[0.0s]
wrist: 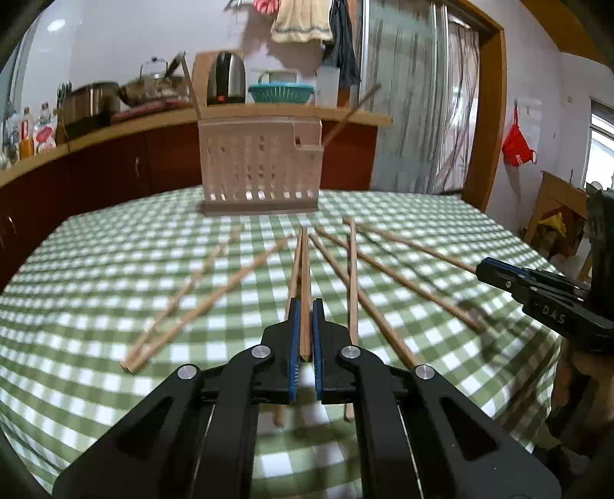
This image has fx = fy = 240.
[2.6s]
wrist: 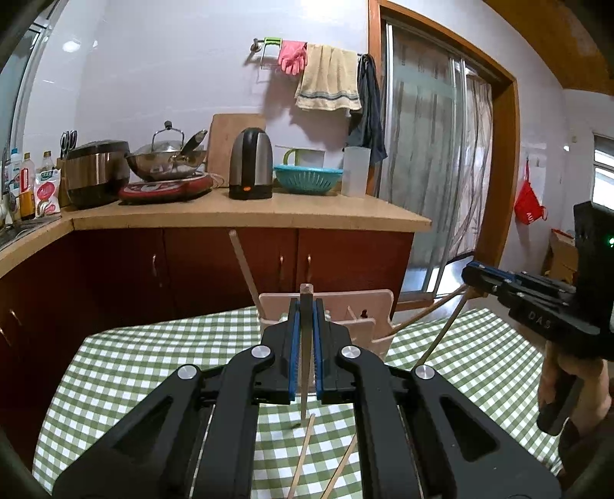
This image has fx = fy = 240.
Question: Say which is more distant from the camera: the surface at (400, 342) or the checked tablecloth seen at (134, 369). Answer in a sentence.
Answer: Looking at the surface at (400, 342) and the checked tablecloth seen at (134, 369), the one further back is the surface at (400, 342).

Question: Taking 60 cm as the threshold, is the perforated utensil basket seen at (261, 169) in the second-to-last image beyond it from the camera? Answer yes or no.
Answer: No.

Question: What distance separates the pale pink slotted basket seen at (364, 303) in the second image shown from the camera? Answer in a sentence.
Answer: From where the picture was taken, the pale pink slotted basket seen at (364, 303) in the second image shown is about 32.9 cm away.

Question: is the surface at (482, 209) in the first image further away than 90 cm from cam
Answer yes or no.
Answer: Yes.

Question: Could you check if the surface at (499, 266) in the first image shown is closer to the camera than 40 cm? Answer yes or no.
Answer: Yes.

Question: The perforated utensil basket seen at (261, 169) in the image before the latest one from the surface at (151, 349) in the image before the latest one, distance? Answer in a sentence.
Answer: The perforated utensil basket seen at (261, 169) in the image before the latest one and the surface at (151, 349) in the image before the latest one sit about 26.8 cm from each other.

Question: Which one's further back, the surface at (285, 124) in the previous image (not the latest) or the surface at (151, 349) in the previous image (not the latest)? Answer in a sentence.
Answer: Out of the surface at (285, 124) in the previous image (not the latest) and the surface at (151, 349) in the previous image (not the latest), the one further from the camera is the surface at (285, 124) in the previous image (not the latest).

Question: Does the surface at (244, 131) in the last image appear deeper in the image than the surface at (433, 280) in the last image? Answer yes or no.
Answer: No.

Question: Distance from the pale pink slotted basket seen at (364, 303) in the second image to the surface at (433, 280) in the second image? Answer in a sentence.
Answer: The direct distance between the surface at (433, 280) in the second image and the pale pink slotted basket seen at (364, 303) in the second image works out to 167.0 cm.

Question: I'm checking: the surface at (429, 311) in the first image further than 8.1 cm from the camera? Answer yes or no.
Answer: Yes.

